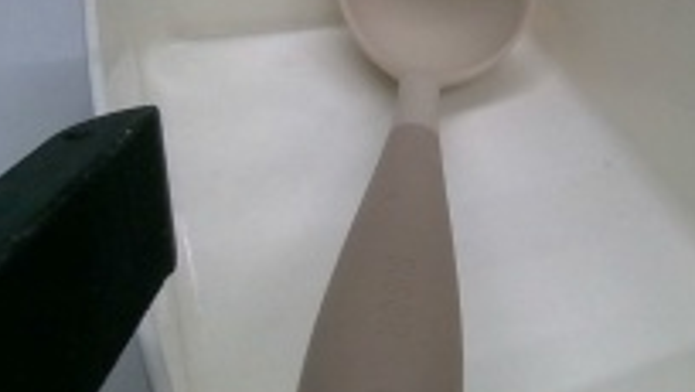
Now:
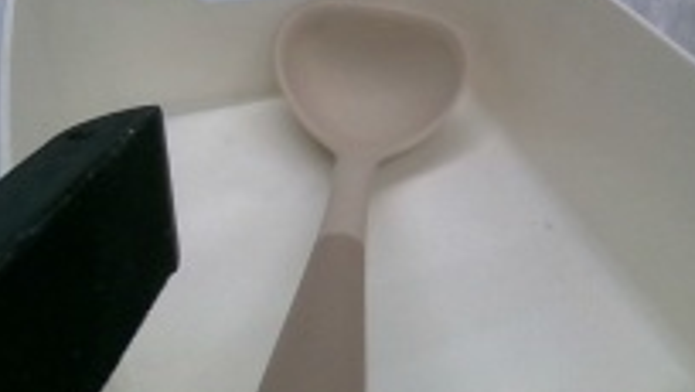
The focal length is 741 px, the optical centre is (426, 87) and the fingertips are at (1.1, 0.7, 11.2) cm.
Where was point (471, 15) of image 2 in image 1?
out of view
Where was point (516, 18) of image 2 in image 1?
out of view
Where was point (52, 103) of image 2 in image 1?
[123, 3]
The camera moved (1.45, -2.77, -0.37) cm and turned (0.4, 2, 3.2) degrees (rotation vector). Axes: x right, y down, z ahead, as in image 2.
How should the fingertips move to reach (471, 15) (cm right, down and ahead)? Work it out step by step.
Same point in image 1: out of view, so can't triangulate
Depth by eye ≈ 35.4 cm
Right of the camera = (x − centre x) × depth / focal length = (471 − 426) × 35.4 / 741 = 2.1 cm
Down from the camera = (y − centre y) × depth / focal length = (15 − 87) × 35.4 / 741 = -3.4 cm
Offset = (right, down, depth) − fingertips = (2.1, -3.4, 35.4) − (1.1, 0.7, 11.2) = (1.0, -4.1, 24.2) cm
Between the fingers? no
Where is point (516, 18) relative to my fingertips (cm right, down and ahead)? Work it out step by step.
Same point in image 1: out of view, so can't triangulate
Depth by eye ≈ 32.8 cm
Right of the camera = (x − centre x) × depth / focal length = (516 − 426) × 32.8 / 741 = 4.0 cm
Down from the camera = (y − centre y) × depth / focal length = (18 − 87) × 32.8 / 741 = -3.1 cm
Offset = (right, down, depth) − fingertips = (4.0, -3.1, 32.8) − (1.1, 0.7, 11.2) = (2.9, -3.8, 21.6) cm
Between the fingers? no
